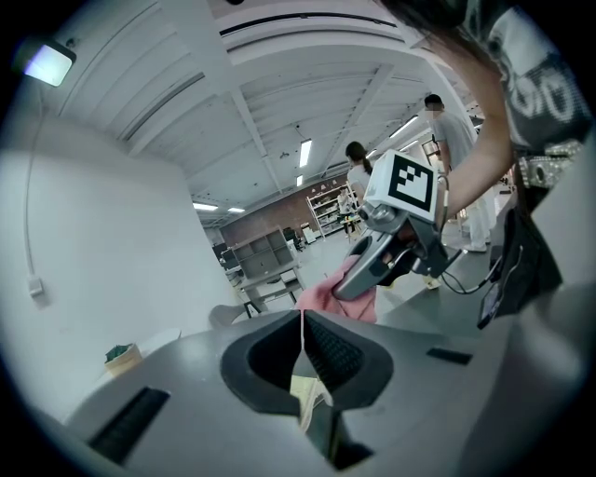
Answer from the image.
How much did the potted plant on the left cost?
I can't tell its price from the photo.
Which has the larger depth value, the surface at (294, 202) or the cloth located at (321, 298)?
the surface at (294, 202)
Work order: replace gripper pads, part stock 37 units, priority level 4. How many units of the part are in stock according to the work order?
The work order lists 37 units in stock.
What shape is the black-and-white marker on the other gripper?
Square
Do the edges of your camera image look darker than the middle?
Yes, the corners fade to black around a rounded fisheye view.
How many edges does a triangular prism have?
A triangular prism has nine edges.
